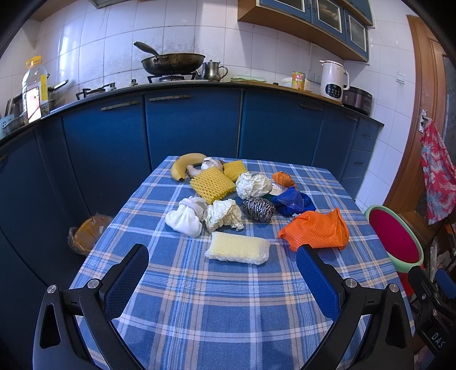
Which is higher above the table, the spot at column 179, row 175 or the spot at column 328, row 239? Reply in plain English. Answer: It's the spot at column 328, row 239.
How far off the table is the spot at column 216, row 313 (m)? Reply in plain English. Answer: It's 0.000 m up.
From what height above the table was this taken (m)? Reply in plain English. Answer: The camera is at 0.211 m.
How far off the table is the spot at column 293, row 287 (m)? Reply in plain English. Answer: Its height is 0.000 m.
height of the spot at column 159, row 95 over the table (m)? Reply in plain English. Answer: It's 0.201 m up.
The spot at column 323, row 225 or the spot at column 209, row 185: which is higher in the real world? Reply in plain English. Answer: The spot at column 323, row 225 is higher.
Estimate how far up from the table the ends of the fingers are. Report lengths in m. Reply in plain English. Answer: The drop is 0.110 m.
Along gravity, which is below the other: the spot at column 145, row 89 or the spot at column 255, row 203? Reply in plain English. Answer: It's the spot at column 255, row 203.
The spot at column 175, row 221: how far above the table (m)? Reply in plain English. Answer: Its height is 0.026 m.
